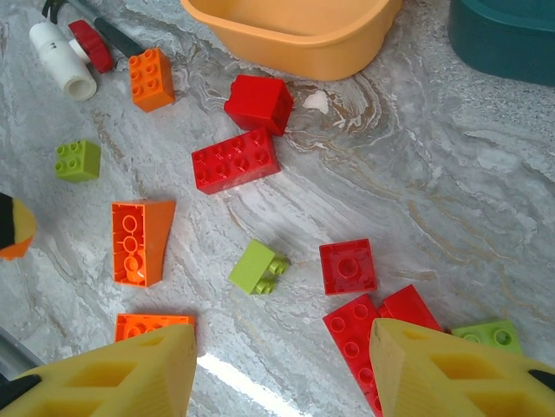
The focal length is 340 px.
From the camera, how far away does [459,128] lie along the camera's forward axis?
0.232 m

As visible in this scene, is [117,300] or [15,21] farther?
[15,21]

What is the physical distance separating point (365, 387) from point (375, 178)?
13.5 cm

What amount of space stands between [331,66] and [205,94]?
0.401 feet

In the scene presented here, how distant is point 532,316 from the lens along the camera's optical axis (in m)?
0.196

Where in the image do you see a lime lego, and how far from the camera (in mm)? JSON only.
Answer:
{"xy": [257, 267], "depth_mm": 218}

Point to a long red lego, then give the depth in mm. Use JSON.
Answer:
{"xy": [355, 343], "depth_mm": 201}

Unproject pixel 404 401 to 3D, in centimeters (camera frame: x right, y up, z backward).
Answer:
(2.6, -4.0, -7.0)

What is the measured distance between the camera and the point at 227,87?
295mm

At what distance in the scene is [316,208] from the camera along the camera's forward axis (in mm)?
249

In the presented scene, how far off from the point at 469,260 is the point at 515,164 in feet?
0.227

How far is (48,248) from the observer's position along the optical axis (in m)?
0.314

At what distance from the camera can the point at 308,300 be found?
236 mm

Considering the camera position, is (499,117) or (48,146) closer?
(499,117)

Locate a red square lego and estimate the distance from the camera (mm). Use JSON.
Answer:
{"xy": [347, 267], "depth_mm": 212}

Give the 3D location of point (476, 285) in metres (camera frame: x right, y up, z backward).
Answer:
(0.123, -0.047, -0.208)

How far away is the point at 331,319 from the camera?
20.8cm

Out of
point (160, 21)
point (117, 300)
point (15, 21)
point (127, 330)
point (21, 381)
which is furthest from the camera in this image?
point (15, 21)

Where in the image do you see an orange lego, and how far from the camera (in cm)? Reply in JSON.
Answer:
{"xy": [152, 78], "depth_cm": 29.5}

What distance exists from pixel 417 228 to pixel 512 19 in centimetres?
12.5

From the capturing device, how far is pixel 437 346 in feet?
0.238
